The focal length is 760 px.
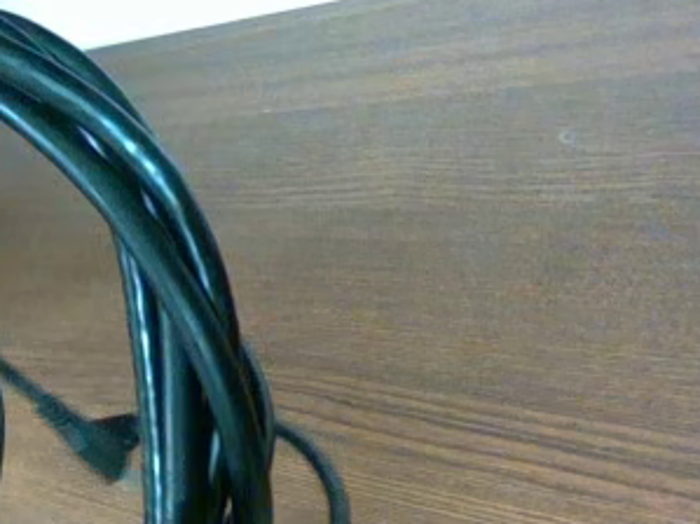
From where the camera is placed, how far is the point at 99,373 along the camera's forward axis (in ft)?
1.608

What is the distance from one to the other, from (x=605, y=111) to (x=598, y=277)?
0.416ft

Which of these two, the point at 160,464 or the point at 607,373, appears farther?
the point at 607,373

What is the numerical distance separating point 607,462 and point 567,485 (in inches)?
0.78

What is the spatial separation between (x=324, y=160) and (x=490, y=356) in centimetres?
21.1

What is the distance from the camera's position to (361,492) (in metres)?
0.380

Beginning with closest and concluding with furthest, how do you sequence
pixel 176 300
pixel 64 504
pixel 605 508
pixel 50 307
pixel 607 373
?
pixel 176 300, pixel 605 508, pixel 607 373, pixel 64 504, pixel 50 307

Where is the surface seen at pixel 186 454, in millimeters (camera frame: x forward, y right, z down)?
(109, -24, 28)

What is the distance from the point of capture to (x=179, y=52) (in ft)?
2.434

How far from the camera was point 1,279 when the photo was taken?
1.977 ft

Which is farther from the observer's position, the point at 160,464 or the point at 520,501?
the point at 520,501

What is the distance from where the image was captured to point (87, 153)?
0.102m

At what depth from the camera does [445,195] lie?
0.495m

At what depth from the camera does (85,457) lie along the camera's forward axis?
0.447 m

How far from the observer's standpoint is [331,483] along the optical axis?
0.387 metres

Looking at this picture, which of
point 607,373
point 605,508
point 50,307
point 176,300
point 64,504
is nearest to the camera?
point 176,300

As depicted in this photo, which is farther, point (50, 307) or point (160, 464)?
point (50, 307)

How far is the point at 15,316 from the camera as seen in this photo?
0.561 meters

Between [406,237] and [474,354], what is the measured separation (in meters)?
0.098

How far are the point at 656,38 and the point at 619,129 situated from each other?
82 mm

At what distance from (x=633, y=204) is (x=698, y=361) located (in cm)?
10.2

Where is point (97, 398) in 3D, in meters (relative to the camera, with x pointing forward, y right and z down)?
(0.476, -0.165, 0.090)

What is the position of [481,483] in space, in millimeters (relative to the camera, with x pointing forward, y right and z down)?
(366, 58, 103)
